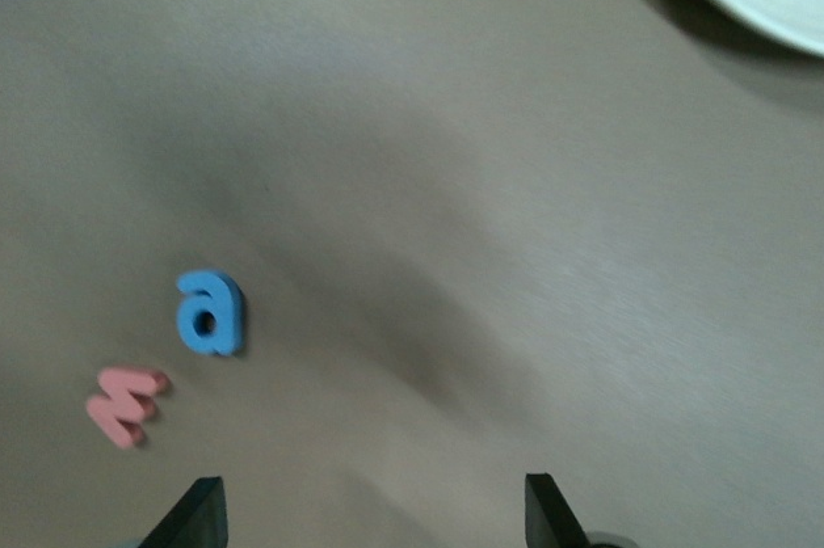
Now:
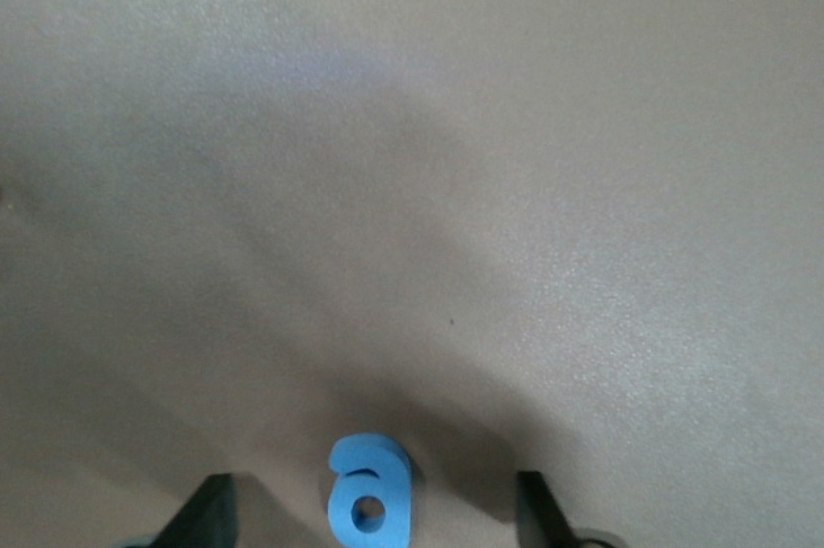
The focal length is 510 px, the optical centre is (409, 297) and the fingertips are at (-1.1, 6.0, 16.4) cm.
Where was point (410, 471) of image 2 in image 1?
[237, 296]
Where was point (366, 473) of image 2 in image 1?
[203, 294]
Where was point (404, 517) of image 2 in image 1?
[230, 328]
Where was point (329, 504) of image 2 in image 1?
[177, 314]
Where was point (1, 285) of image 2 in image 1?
out of view
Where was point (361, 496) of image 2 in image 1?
[199, 310]
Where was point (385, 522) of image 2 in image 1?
[217, 331]
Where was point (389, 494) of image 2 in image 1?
[218, 311]
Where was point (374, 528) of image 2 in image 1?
[209, 336]
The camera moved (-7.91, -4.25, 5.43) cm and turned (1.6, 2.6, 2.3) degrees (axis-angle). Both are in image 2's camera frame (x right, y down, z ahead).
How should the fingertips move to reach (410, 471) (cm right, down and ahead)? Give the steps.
Same point in image 1: (237, 296)
Lens distortion: small
Corrected for the turn = (237, 296) rotated by (-1.6, -2.6, -2.3) degrees = (211, 318)
Disparity in x = 211 - 410 = -199 px
Pixels from centre = 211 - 409 = -198 px
Depth = (focal length * move right - pixels from centre * move ahead) / disparity = (510 * (-7.91) - (-198) * 5.43) / (-199) = (-4034.1 - (-1075.14)) / (-199) = -2958.96 / (-199) = 14.9 cm
Right of the camera = (x - centre x) * depth / focal length = (410 - 409) * 14.9 / 510 = 0.0 cm
Down from the camera = (y - centre y) * depth / focal length = (471 - 297) * 14.9 / 510 = 5.1 cm
From the fingertips = (right, down, depth) - fingertips = (0.0, 5.1, 14.9) - (-1.1, 6.0, 16.4) = (1.1, -0.9, -1.5) cm
Between the fingers? maybe
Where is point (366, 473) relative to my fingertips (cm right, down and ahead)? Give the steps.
Same point in image 1: (203, 294)
Lens distortion: small
Corrected for the turn = (203, 294) rotated by (-1.6, -2.6, -2.3) degrees = (176, 317)
Disparity in x = 176 - 366 = -190 px
Pixels from centre = 176 - 409 = -233 px
Depth = (focal length * move right - pixels from centre * move ahead) / disparity = (510 * (-7.91) - (-233) * 5.43) / (-190) = (-4034.1 - (-1265.19)) / (-190) = -2768.91 / (-190) = 14.6 cm
Right of the camera = (x - centre x) * depth / focal length = (366 - 409) * 14.6 / 510 = -1.2 cm
Down from the camera = (y - centre y) * depth / focal length = (473 - 297) * 14.6 / 510 = 5.0 cm
From the fingertips = (right, down, depth) - fingertips = (-1.2, 5.0, 14.6) - (-1.1, 6.0, 16.4) = (-0.1, -1.0, -1.8) cm
Between the fingers? maybe
